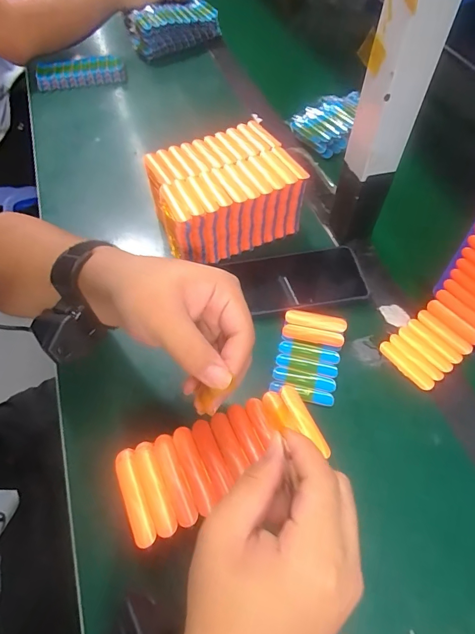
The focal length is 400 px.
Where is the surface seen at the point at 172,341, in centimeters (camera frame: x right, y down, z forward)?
(-4.0, 1.5, 24.7)

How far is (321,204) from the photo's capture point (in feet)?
1.80

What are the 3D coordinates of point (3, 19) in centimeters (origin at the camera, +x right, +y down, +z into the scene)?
(-39.5, -50.0, 68.2)

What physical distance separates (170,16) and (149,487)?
841 millimetres

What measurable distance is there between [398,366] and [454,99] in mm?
647

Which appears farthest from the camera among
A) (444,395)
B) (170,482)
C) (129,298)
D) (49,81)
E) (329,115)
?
(49,81)

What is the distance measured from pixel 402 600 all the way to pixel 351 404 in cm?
15.6

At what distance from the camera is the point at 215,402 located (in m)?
0.26

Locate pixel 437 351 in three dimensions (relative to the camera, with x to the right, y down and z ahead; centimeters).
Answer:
(20.8, 3.6, 42.1)

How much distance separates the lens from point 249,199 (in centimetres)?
42.9

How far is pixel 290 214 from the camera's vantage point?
48.5 cm

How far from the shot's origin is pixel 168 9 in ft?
2.55

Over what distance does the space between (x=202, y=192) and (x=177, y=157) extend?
7.6 cm

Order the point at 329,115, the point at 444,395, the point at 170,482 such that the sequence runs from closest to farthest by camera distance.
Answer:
1. the point at 170,482
2. the point at 444,395
3. the point at 329,115

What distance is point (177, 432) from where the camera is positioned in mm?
326

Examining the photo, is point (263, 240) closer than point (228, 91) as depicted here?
Yes

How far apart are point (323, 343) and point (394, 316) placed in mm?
92

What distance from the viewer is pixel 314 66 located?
1.11 m

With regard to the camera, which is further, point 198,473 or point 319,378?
point 319,378

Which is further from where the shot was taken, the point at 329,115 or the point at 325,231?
the point at 329,115

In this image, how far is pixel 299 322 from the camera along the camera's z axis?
16.91 inches

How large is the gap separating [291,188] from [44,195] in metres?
0.38

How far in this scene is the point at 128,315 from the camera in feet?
0.87
